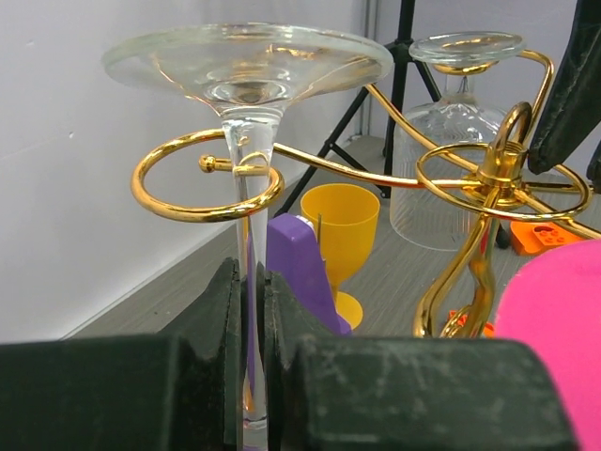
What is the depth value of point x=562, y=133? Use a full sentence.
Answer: In camera coordinates, point x=562, y=133 has a depth of 14 cm.
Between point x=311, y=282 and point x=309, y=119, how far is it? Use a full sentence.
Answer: Taking depth into account, point x=309, y=119 and point x=311, y=282 are 57 cm apart.
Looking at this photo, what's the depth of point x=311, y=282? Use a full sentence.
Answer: In this image, the depth of point x=311, y=282 is roughly 36 cm.
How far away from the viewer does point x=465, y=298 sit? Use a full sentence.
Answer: The range from the camera to point x=465, y=298 is 55 cm.
